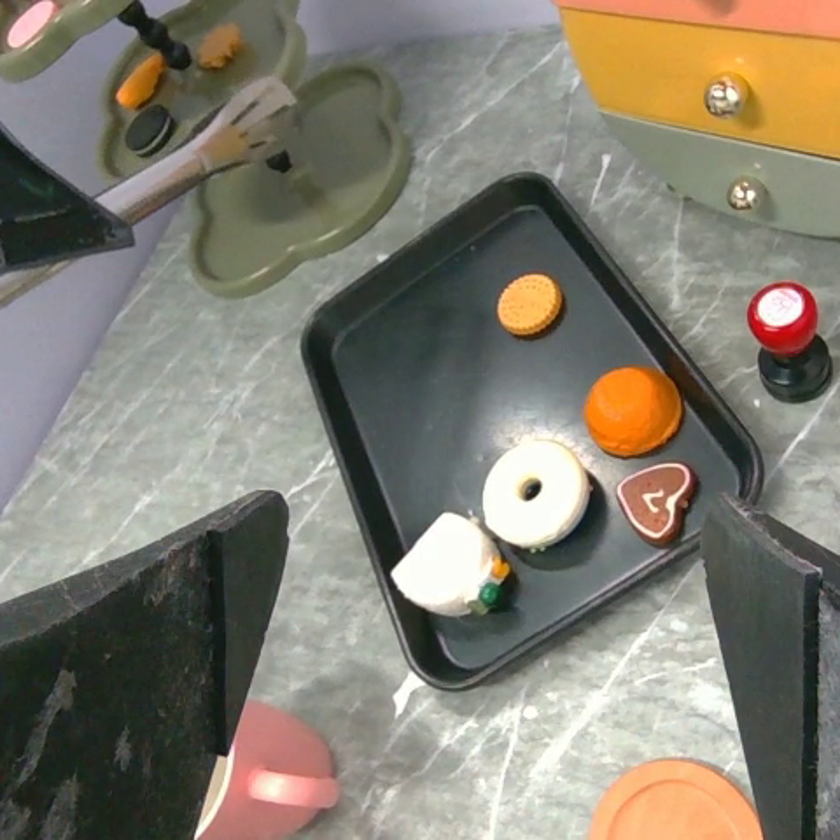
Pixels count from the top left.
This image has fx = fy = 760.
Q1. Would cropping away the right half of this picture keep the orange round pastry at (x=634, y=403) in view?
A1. no

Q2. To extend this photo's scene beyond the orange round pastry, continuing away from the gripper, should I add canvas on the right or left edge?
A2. right

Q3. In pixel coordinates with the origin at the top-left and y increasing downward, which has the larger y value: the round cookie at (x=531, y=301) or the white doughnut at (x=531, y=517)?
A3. the white doughnut

